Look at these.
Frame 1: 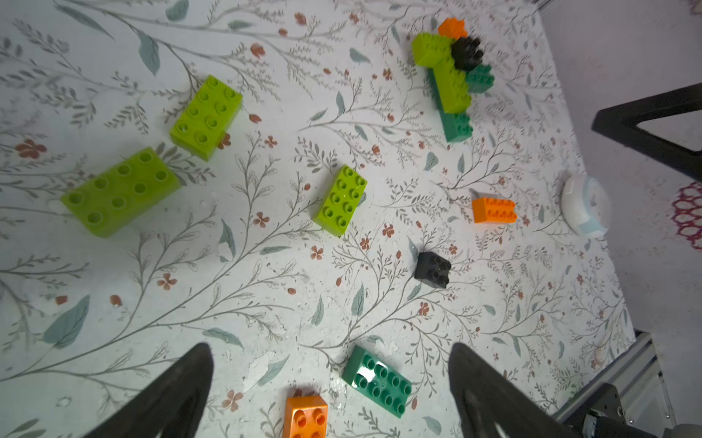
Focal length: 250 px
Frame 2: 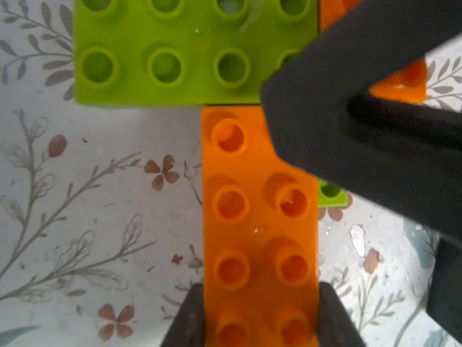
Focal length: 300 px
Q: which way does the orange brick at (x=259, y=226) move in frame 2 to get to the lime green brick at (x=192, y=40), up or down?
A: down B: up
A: B
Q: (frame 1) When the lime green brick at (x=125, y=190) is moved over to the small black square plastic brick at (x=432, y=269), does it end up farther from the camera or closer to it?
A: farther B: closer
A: A
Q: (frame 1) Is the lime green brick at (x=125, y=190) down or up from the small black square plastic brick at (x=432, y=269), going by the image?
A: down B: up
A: B
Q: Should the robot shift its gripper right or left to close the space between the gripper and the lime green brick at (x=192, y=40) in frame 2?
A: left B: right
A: A
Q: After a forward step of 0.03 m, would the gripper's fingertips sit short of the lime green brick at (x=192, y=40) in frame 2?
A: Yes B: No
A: B
